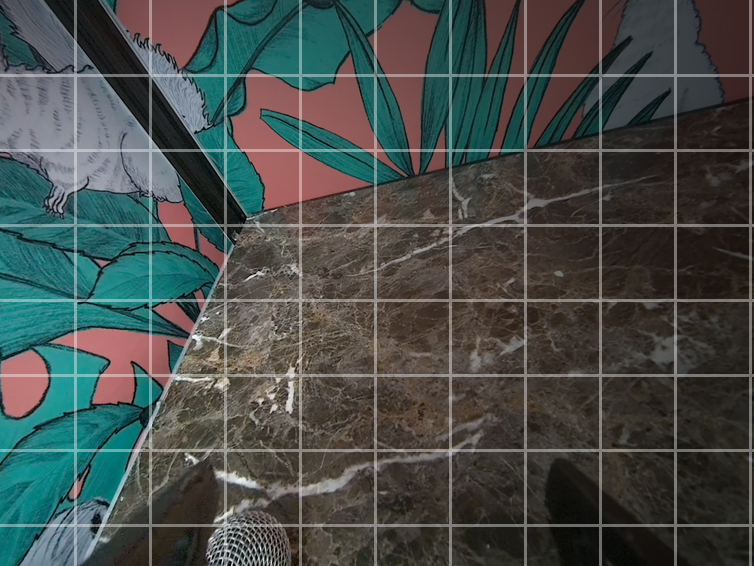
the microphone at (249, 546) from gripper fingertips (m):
0.127
